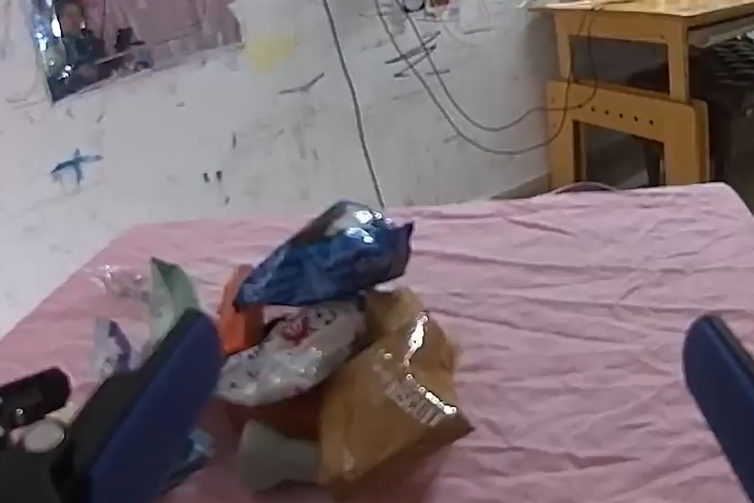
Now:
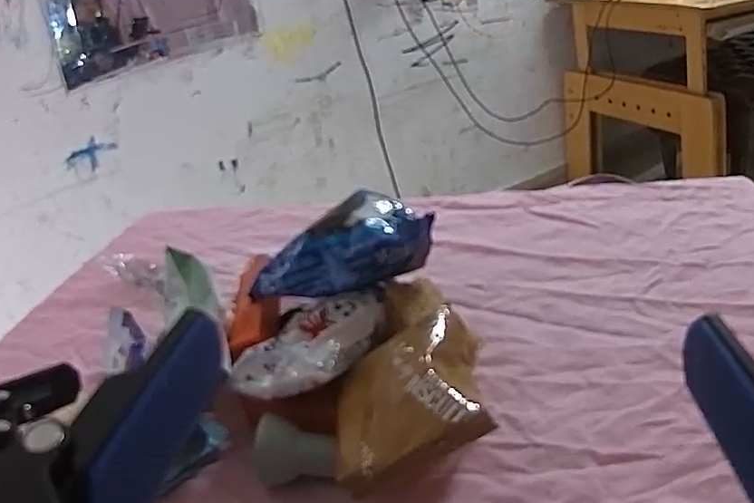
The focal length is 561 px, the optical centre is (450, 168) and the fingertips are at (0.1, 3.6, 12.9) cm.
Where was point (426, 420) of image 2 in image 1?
[405, 425]
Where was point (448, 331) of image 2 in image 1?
[426, 337]
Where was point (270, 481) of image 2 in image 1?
[254, 487]
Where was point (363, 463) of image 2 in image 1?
[345, 467]
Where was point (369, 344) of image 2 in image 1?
[350, 351]
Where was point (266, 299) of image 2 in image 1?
[250, 308]
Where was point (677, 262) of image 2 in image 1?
[655, 268]
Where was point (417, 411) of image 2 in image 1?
[396, 416]
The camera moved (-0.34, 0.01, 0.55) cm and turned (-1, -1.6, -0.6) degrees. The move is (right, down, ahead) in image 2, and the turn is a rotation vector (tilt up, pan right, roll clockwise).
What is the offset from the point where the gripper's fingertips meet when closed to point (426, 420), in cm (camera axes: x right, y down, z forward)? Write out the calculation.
In image 1: (405, 425)
Lens distortion: too large to triangulate
Depth by eye ≈ 17.5 cm
Right of the camera ≈ -0.8 cm
Down from the camera ≈ 8.5 cm
Offset = (right, down, depth) - fingertips = (-0.8, 8.5, 17.5) - (0.1, 3.6, 12.9) = (-0.9, 4.9, 4.6) cm
Between the fingers? no
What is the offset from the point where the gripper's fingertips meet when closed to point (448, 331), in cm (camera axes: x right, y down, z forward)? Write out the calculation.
In image 1: (426, 337)
Lens distortion: small
With the camera's turn undone = (426, 337) rotated by (1, 1.6, 0.6) degrees = (440, 326)
Shift in x = 440 - 448 = -8 px, too small to triangulate
Depth by eye ≈ 22.2 cm
Right of the camera ≈ -0.1 cm
Down from the camera ≈ 6.6 cm
Offset = (right, down, depth) - fingertips = (-0.1, 6.6, 22.2) - (0.1, 3.6, 12.9) = (-0.2, 3.0, 9.3) cm
Between the fingers? no
